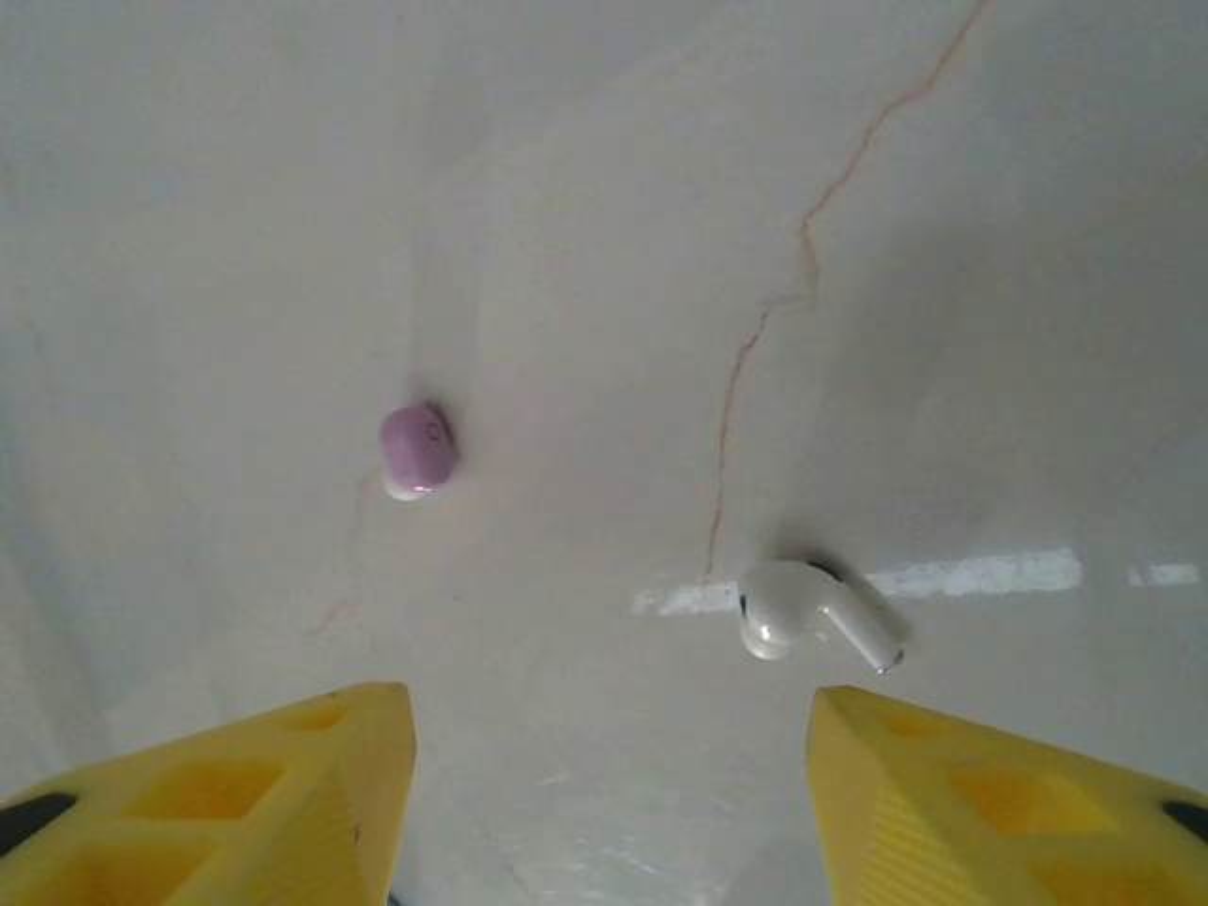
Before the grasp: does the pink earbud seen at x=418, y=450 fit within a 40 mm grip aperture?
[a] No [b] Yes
[b] Yes
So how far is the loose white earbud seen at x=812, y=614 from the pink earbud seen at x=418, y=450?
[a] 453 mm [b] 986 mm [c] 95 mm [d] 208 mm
[c] 95 mm
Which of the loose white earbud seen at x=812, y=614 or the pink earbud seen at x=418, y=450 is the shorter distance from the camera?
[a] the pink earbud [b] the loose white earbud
[b] the loose white earbud
